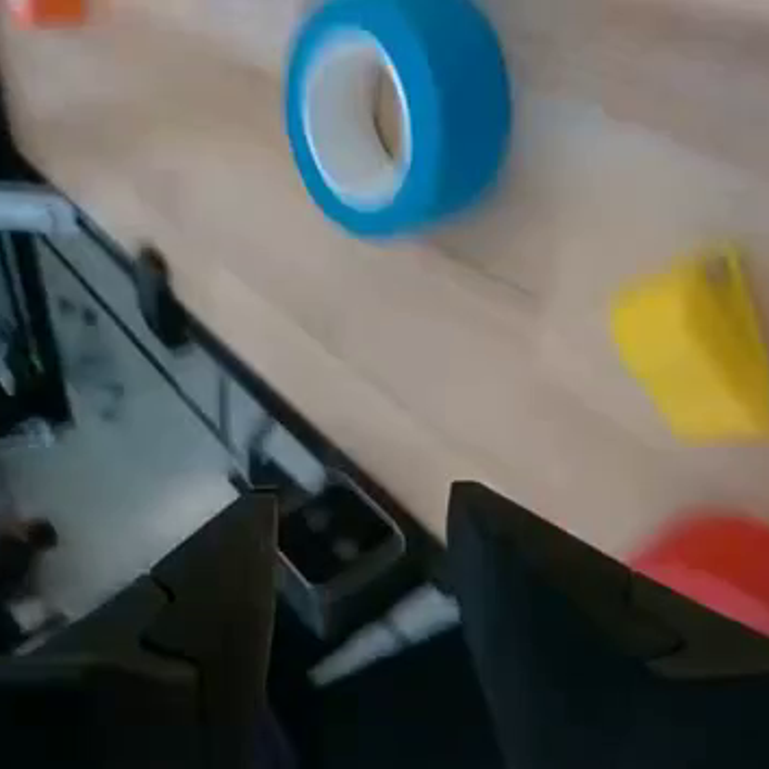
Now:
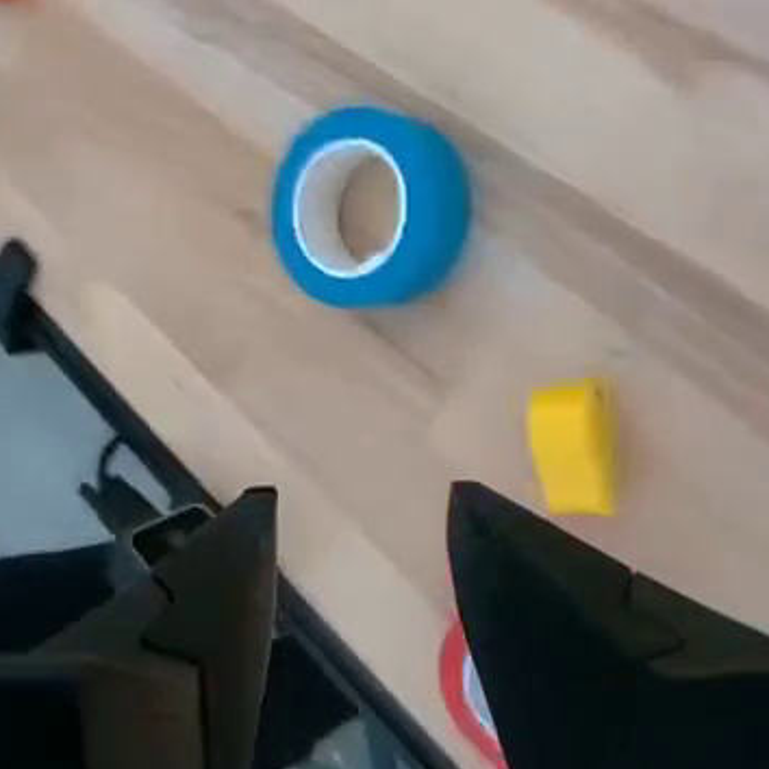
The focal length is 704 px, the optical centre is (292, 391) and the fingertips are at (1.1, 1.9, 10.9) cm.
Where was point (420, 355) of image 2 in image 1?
[501, 269]
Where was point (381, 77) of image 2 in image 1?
out of view
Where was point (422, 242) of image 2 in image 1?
[434, 133]
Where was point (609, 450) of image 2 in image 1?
[746, 342]
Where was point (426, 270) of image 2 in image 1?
[454, 165]
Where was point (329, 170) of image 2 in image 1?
[335, 83]
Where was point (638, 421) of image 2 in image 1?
out of view
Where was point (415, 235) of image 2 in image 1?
[423, 128]
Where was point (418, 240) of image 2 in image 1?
[428, 132]
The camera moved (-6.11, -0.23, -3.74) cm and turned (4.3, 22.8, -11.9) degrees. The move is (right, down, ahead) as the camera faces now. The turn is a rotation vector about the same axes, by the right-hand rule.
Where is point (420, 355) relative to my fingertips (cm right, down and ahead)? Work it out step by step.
In image 1: (501, 269)
Lens distortion: small
Without the rotation = (501, 269) rotated by (-4.3, -22.8, 11.9) degrees = (230, 342)
Shift in x = 230 - 420 = -190 px
Pixels from centre = 230 - 292 = -62 px
Depth = (focal length × move right - pixels from centre × move ahead) / shift = (704 × (-6.11) - (-62) × (-3.74)) / (-190) = (-4301.44 - 231.88) / (-190) = -4533.32 / (-190) = 23.9 cm
Right of the camera = (x - centre x) × depth / focal length = (420 - 292) × 23.9 / 704 = 4.3 cm
Down from the camera = (y - centre y) × depth / focal length = (355 - 391) × 23.9 / 704 = -1.2 cm
Offset = (right, down, depth) - fingertips = (4.3, -1.2, 23.9) - (1.1, 1.9, 10.9) = (3.2, -3.1, 13.0) cm
Between the fingers? no
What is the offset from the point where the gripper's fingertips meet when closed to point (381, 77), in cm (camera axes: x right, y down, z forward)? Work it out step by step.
In image 1: out of view, so can't triangulate
Depth ≈ 23.3 cm
Right of the camera = (x - centre x) × depth / focal length = (381 - 292) × 23.3 / 704 = 2.9 cm
Down from the camera = (y - centre y) × depth / focal length = (77 - 391) × 23.3 / 704 = -10.4 cm
Offset = (right, down, depth) - fingertips = (2.9, -10.4, 23.3) - (1.1, 1.9, 10.9) = (1.8, -12.3, 12.4) cm
Between the fingers? no
